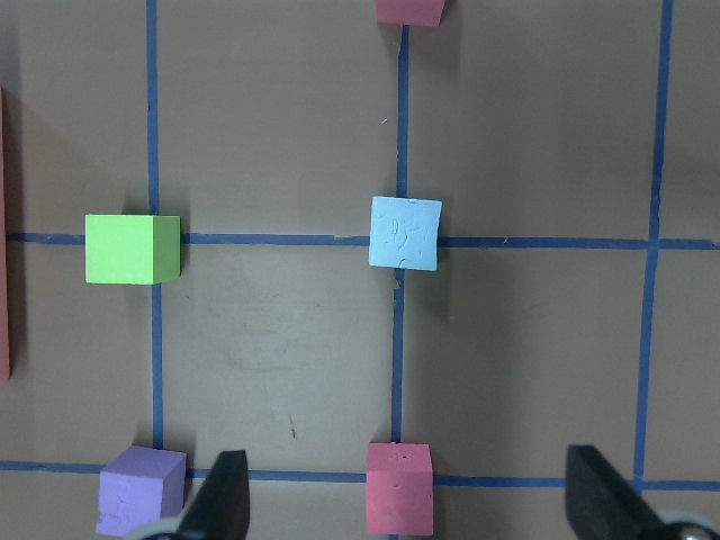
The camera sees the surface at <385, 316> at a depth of 51 centimeters.
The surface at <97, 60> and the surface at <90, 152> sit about 9 centimeters from each other.
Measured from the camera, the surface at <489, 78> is 49 centimeters away.
